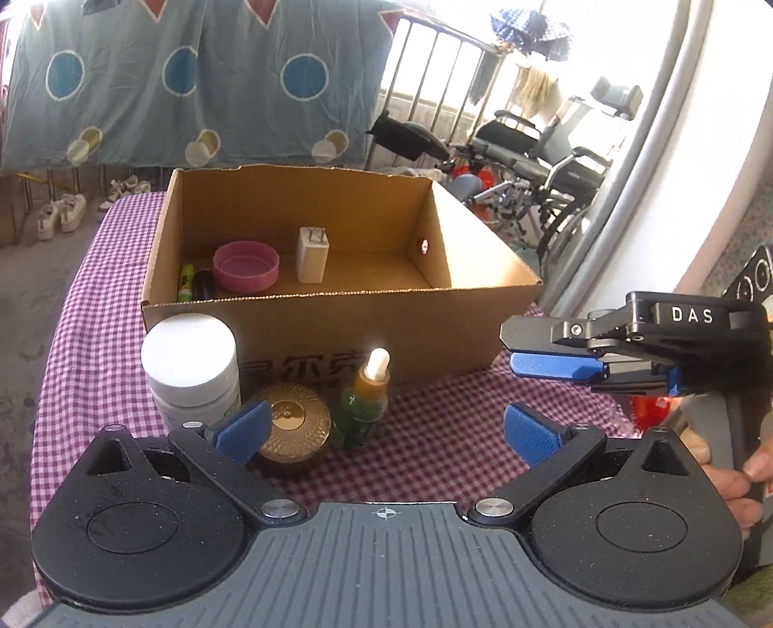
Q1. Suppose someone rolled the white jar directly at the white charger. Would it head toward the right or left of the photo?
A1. right

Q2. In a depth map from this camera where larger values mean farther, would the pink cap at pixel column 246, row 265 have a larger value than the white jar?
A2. yes

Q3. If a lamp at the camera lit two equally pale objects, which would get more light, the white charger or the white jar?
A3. the white jar

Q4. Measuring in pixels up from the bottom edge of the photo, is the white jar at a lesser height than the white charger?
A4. yes

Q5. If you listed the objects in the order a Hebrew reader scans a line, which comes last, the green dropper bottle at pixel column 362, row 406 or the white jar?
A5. the white jar

